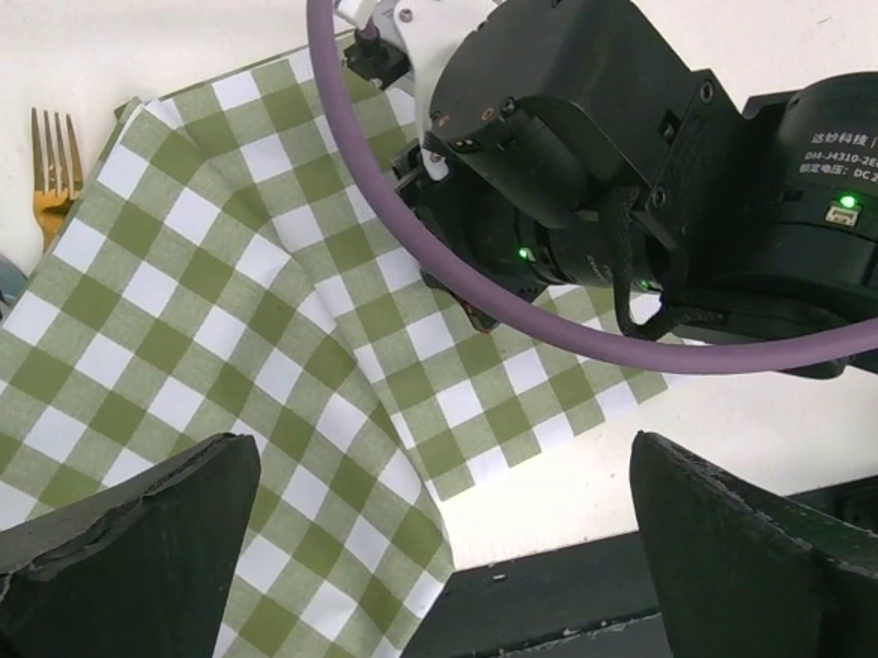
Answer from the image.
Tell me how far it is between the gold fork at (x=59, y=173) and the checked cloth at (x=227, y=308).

roughly 12.8 cm

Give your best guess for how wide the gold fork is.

roughly 2.9 cm

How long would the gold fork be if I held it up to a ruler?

roughly 7.4 cm

